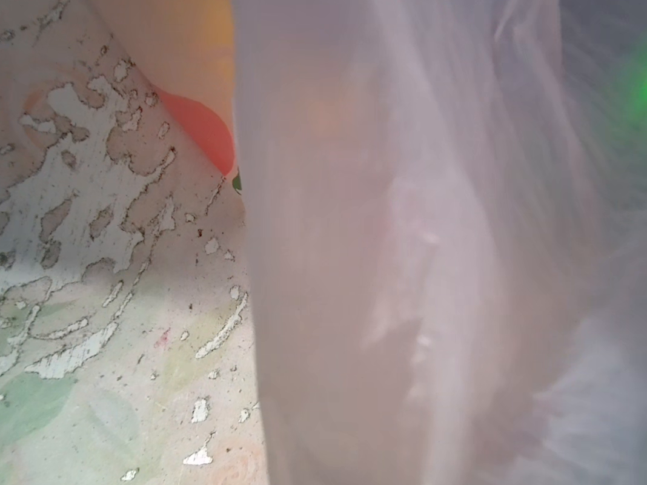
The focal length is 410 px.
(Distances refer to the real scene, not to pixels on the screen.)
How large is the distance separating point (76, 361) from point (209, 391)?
0.065m

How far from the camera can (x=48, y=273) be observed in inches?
6.00

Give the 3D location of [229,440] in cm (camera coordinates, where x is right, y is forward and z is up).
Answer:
(-5.2, 20.7, -10.2)

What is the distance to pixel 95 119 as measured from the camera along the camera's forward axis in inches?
6.51

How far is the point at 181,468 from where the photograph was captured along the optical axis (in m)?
0.188

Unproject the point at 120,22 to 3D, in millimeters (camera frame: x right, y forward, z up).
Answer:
(-80, 173, 77)

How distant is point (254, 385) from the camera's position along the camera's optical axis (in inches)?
8.60

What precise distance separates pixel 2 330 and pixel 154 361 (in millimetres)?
59

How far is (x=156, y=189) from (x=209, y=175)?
2.7 centimetres

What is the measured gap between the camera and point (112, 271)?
0.551 feet

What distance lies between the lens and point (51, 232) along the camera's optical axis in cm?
15.3

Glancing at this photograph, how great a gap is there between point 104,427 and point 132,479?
0.030 m

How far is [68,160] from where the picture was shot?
0.159m

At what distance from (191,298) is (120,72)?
9.1cm

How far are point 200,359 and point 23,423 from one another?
0.250ft

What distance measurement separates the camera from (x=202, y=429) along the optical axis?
19.6cm

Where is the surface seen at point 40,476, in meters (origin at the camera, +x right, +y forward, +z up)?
(-0.116, 0.147, -0.088)

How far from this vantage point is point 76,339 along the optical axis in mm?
157
